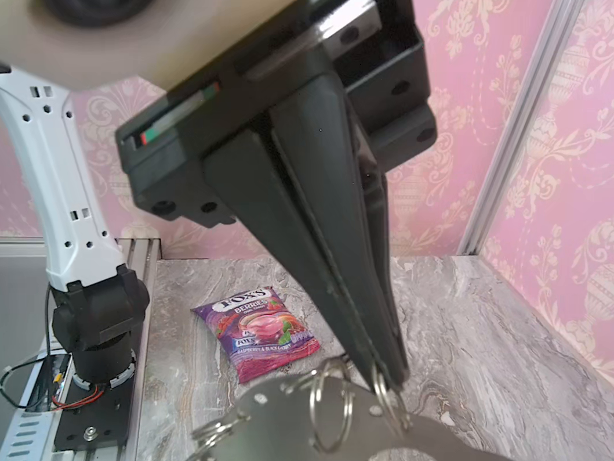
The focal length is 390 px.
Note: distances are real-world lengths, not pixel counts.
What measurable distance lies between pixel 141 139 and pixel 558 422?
0.658 metres

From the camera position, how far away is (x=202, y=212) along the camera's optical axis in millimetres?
139

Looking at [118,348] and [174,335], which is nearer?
[118,348]

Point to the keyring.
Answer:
(385, 400)

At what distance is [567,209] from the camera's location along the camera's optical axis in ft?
2.194

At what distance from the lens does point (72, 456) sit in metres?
0.420

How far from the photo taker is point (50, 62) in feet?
0.247

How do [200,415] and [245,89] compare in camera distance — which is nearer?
[245,89]

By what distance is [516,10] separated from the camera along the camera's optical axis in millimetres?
752

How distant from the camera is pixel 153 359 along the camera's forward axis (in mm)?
545

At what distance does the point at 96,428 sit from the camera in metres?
0.431

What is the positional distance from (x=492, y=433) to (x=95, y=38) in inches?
23.81

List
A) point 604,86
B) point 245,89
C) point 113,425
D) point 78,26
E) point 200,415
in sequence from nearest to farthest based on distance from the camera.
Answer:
point 78,26, point 245,89, point 113,425, point 200,415, point 604,86

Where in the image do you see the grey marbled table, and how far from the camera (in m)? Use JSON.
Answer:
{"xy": [550, 382], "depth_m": 0.610}

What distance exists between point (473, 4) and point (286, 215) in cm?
79.3

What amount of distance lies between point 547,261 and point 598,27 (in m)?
0.374

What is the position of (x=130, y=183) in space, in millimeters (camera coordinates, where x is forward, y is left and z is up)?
(128, 55, 13)

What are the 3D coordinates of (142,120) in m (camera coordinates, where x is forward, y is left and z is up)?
(0.128, 0.051, 0.032)
